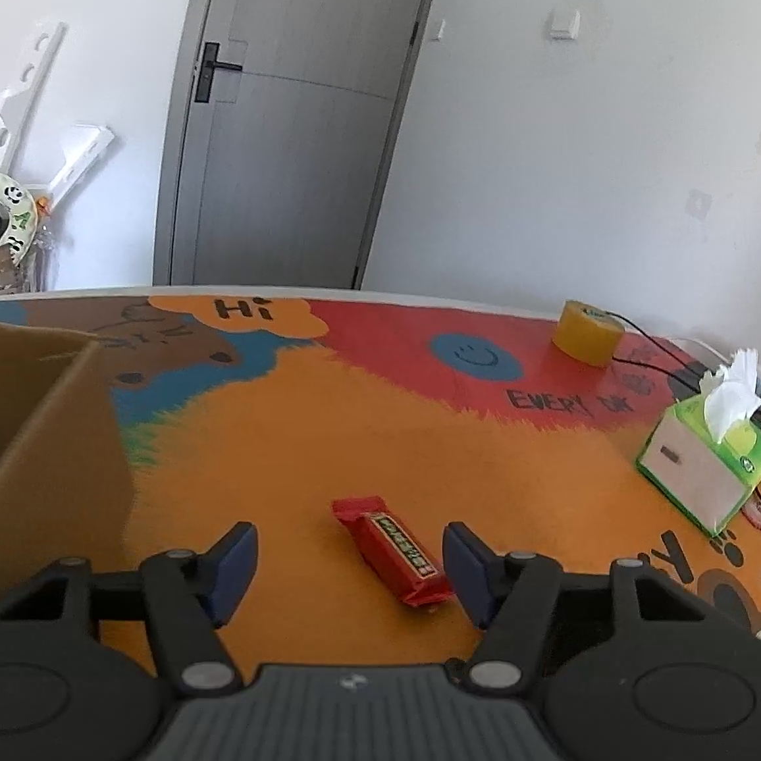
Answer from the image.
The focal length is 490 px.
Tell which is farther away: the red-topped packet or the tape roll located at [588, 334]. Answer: Out of the red-topped packet and the tape roll located at [588, 334], the one further from the camera is the tape roll.
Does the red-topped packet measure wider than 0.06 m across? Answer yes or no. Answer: No
